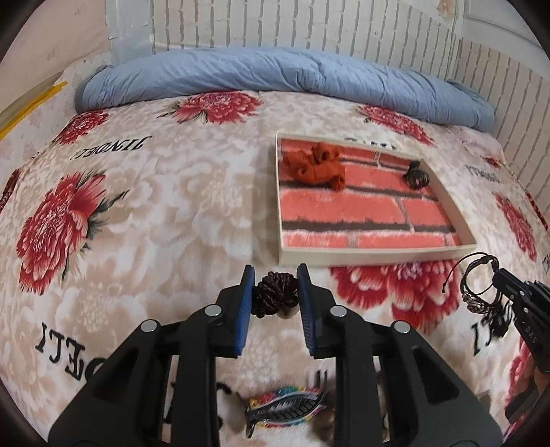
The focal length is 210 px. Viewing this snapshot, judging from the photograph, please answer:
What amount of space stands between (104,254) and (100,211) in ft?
0.29

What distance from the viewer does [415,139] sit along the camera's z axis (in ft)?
1.64

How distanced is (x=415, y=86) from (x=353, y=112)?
0.41 m

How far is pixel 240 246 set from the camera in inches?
9.28

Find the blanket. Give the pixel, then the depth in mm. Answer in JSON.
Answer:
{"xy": [164, 213], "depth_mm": 257}

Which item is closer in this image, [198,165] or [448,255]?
[448,255]

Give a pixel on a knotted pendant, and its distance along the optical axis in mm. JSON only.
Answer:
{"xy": [275, 297], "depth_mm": 115}

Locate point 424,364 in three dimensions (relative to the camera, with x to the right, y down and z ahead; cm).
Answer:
(4.8, 4.7, 4.3)

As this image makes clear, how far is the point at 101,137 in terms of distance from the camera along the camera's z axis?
41.6 centimetres

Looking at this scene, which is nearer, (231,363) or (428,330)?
(231,363)

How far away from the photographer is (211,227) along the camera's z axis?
0.25 m

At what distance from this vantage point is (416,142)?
46.8 centimetres

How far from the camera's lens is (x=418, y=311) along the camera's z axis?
7.63 inches

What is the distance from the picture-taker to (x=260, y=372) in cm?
15.2

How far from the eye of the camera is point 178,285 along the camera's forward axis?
0.647 ft

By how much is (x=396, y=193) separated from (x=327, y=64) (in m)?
0.59

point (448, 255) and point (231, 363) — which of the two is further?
point (448, 255)

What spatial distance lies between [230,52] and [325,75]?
35.3 centimetres

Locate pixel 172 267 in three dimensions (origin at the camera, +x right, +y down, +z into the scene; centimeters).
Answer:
(-11.2, 5.3, 20.9)
